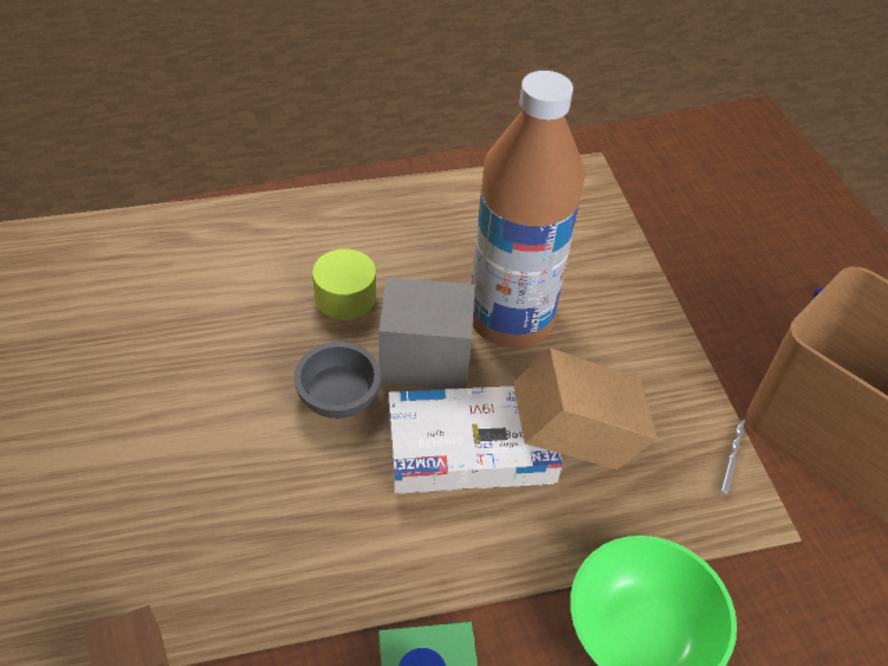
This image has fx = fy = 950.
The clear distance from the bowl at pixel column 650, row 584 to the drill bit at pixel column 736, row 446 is 7 centimeters.
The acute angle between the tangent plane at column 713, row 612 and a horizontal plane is 58°.
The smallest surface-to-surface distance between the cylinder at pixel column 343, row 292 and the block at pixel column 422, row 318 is 2 centimeters.
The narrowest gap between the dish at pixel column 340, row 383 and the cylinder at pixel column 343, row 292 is 4 centimeters.
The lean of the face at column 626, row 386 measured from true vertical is 60°.
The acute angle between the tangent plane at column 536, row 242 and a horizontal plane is 90°.
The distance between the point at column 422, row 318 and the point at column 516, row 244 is 8 centimeters.
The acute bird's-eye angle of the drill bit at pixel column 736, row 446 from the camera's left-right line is 67°.
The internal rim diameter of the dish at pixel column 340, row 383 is 5 centimeters.
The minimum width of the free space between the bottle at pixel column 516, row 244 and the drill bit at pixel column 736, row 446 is 15 centimeters.
